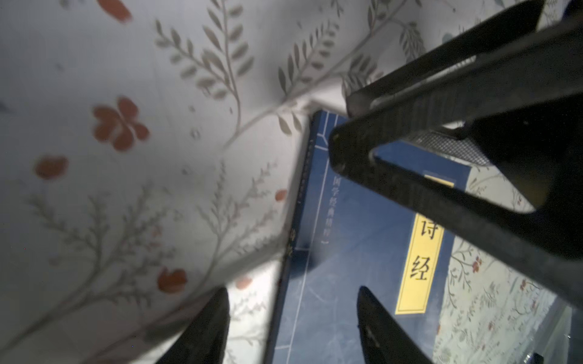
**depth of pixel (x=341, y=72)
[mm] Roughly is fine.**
~113 millimeters

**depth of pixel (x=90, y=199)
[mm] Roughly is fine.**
~72 millimeters

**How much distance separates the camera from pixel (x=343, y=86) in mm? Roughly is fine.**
~115 millimeters

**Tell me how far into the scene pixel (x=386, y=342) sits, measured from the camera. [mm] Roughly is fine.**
~66 millimeters

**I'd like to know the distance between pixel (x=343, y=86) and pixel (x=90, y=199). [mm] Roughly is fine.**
~123 millimeters

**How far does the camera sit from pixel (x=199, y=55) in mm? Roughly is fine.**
~81 millimeters

